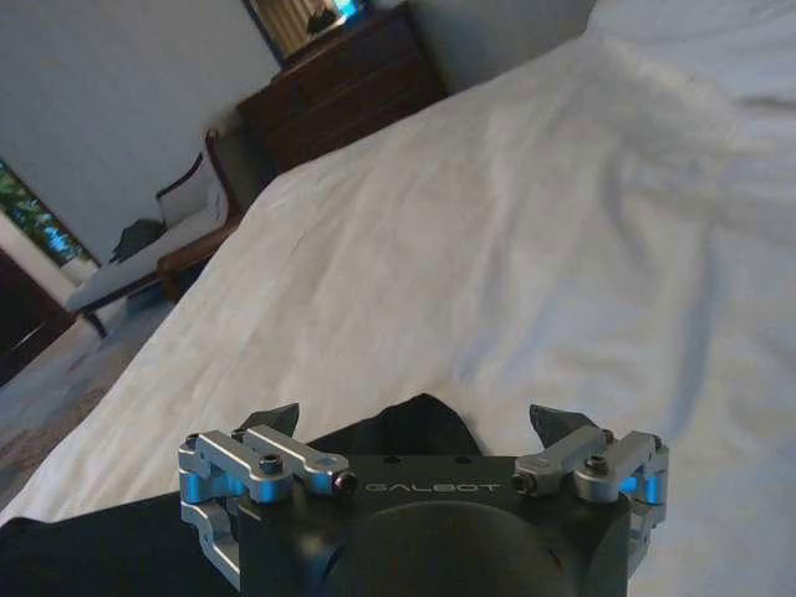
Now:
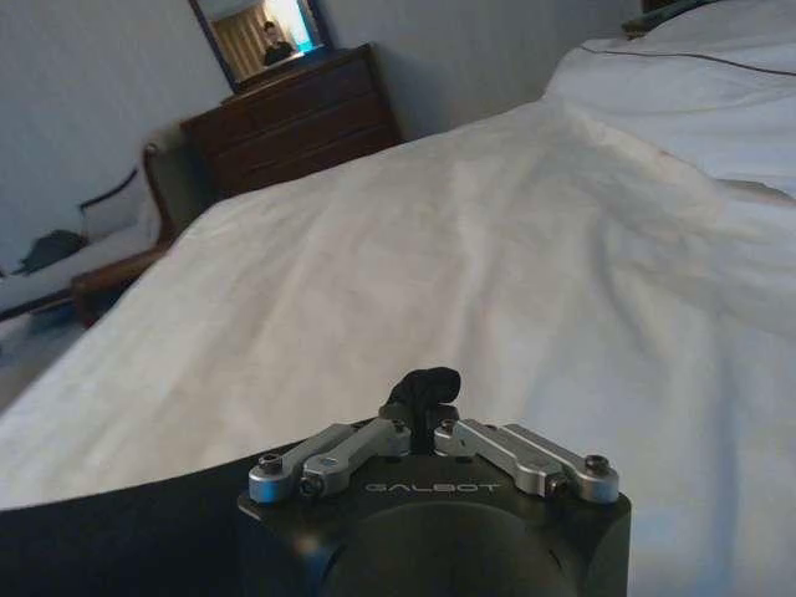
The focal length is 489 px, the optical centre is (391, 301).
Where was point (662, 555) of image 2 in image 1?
[632, 419]
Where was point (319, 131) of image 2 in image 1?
[366, 95]
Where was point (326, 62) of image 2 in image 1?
[368, 25]
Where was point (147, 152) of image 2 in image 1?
[209, 137]
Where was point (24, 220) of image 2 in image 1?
[111, 213]
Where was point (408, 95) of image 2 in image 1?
[453, 46]
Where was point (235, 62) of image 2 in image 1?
[281, 37]
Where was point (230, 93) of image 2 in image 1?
[279, 70]
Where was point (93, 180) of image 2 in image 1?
[165, 169]
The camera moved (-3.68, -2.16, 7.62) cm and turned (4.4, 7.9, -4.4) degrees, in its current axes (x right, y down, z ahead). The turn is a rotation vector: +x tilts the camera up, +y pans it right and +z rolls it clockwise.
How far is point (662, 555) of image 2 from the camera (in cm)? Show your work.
In image 1: (632, 419)
Lens distortion: small
Corrected for the turn = (632, 419) rotated by (-4.4, -7.9, 4.4) degrees = (547, 467)
Shift in x = 547 - 662 = -115 px
Pixels from centre = 547 - 391 = 156 px
Depth = (focal length × move right - pixels from centre × move ahead) / shift = (489 × (-3.68) - 156 × 7.62) / (-115) = (-1799.52 - 1188.72) / (-115) = -2988.24 / (-115) = 26.0 cm
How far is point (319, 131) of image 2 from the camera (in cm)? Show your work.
In image 1: (366, 95)
Lens distortion: small
Corrected for the turn = (366, 95) rotated by (-4.4, -7.9, 4.4) degrees = (314, 132)
Shift in x = 314 - 319 = -5 px, too small to triangulate
Estimated depth ≈ 274.8 cm
